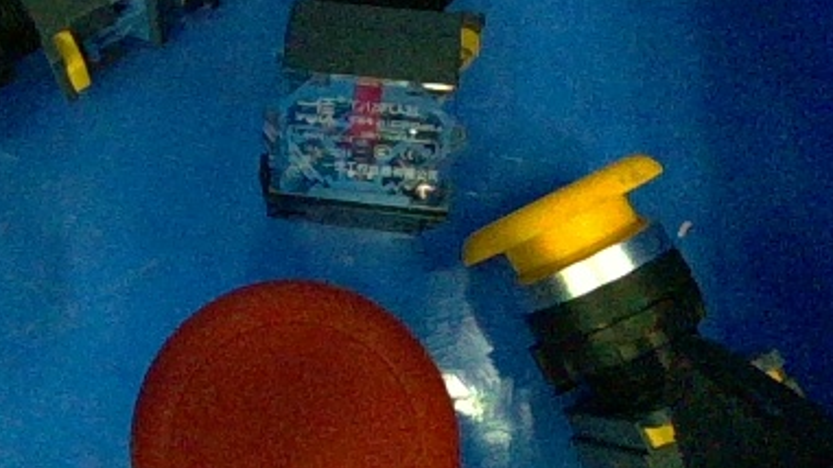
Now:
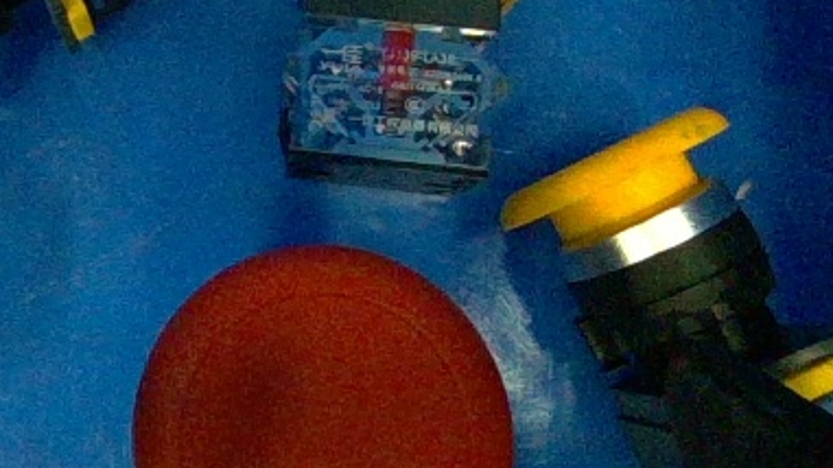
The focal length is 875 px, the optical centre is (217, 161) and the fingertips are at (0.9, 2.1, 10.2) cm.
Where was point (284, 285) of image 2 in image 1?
[263, 314]
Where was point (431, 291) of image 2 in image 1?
[398, 322]
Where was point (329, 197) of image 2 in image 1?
[304, 236]
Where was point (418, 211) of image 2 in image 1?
[387, 248]
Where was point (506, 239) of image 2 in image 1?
[467, 274]
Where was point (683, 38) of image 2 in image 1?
[626, 91]
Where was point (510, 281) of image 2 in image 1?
[472, 312]
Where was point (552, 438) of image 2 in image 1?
[511, 457]
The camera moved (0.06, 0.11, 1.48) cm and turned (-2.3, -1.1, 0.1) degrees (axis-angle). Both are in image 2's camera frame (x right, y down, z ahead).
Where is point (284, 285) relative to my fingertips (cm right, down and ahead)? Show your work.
In image 1: (263, 314)
Lens distortion: small
Corrected for the turn = (263, 314) rotated by (2.3, 1.1, -0.1) degrees = (280, 278)
Disparity in y = 278 - 285 = -7 px, too small to triangulate
Depth by eye ≈ 9.1 cm
Right of the camera = (x - centre x) * depth / focal length = (284 - 217) * 9.1 / 875 = 0.7 cm
Down from the camera = (y - centre y) * depth / focal length = (285 - 161) * 9.1 / 875 = 1.3 cm
From the fingertips = (right, down, depth) - fingertips = (0.7, 1.3, 9.1) - (0.9, 2.1, 10.2) = (-0.2, -0.8, -1.1) cm
If I closed now, would that point be between the fingertips? maybe
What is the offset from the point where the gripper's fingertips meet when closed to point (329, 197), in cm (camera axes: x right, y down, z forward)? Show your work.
In image 1: (304, 236)
Lens distortion: small
Corrected for the turn = (304, 236) rotated by (2.3, 1.1, -0.1) degrees = (321, 201)
Disparity in x = 321 - 329 = -8 px, too small to triangulate
Depth by eye ≈ 17.0 cm
Right of the camera = (x - centre x) * depth / focal length = (329 - 217) * 17.0 / 875 = 2.2 cm
Down from the camera = (y - centre y) * depth / focal length = (197 - 161) * 17.0 / 875 = 0.7 cm
From the fingertips = (right, down, depth) - fingertips = (2.2, 0.7, 17.0) - (0.9, 2.1, 10.2) = (1.3, -1.4, 6.8) cm
If I closed now, would that point be between the fingertips? no
